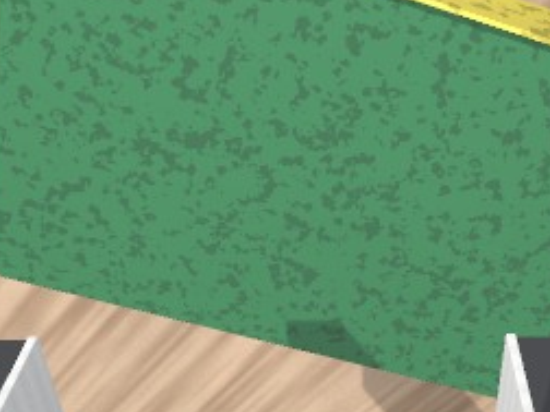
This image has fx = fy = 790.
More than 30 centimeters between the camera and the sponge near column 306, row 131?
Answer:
no
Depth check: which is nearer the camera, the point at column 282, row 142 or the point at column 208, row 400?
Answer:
point at column 282, row 142
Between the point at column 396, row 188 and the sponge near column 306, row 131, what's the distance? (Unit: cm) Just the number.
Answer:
1.9
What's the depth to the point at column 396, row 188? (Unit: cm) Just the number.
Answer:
13.7
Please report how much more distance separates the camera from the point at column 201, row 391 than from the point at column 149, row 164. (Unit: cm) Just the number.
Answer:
6.9
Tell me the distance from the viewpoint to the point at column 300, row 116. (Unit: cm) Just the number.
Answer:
13.2
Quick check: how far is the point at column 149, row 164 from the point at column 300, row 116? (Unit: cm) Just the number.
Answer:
2.8
